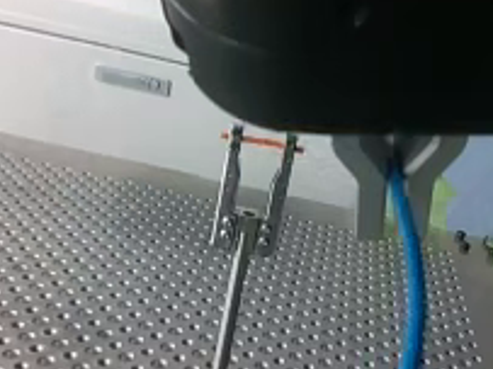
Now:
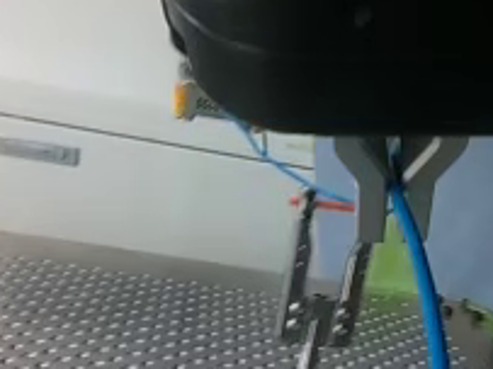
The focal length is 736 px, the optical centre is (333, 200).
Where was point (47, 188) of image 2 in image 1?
[141, 115]
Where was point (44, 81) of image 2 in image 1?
[148, 16]
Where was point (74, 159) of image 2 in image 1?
[166, 89]
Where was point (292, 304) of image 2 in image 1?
[222, 217]
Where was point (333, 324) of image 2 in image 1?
[257, 235]
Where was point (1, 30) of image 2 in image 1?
out of view
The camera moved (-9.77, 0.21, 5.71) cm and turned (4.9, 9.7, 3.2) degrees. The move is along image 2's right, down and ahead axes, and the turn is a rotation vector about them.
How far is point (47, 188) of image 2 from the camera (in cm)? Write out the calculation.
Same point in image 1: (141, 115)
Lens distortion: small
Without the rotation = (141, 115) rotated by (-4.9, -9.7, -3.2) degrees = (-1, 190)
Shift in x = -1 - 47 = -48 px
Pixels from centre = -1 - 333 = -334 px
Depth = (focal length · move right - pixels from centre · move ahead) / shift = (736 · (-9.77) - (-334) · 5.71) / (-48) = (-7190.72 - (-1907.14)) / (-48) = -5283.58 / (-48) = 110.1 cm
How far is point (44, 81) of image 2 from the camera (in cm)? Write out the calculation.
Same point in image 1: (148, 16)
Lens distortion: small
Without the rotation = (148, 16) rotated by (-4.9, -9.7, -3.2) degrees = (4, 87)
Shift in x = 4 - 44 = -40 px
Pixels from centre = 4 - 333 = -329 px
Depth = (focal length · move right - pixels from centre · move ahead) / shift = (736 · (-9.77) - (-329) · 5.71) / (-40) = (-7190.72 - (-1878.59)) / (-40) = -5312.13 / (-40) = 132.8 cm
